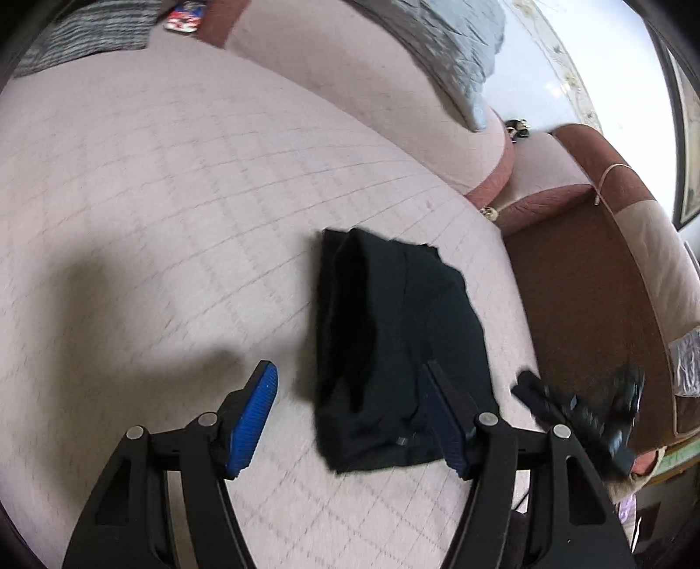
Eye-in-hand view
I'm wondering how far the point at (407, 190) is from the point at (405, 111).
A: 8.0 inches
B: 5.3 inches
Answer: A: 8.0 inches
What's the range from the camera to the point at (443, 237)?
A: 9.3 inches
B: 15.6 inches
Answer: B: 15.6 inches
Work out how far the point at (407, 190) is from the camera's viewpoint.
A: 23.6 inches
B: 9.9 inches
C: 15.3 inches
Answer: C: 15.3 inches
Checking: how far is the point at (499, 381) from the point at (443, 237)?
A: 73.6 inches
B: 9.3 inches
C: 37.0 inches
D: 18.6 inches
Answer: B: 9.3 inches
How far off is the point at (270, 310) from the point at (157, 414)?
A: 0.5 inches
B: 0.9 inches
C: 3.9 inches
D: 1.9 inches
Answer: C: 3.9 inches
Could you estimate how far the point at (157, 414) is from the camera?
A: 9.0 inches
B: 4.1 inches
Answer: B: 4.1 inches
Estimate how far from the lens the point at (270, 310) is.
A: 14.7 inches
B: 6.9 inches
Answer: B: 6.9 inches
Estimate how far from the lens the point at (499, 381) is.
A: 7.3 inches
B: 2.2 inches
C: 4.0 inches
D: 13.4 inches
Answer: D: 13.4 inches
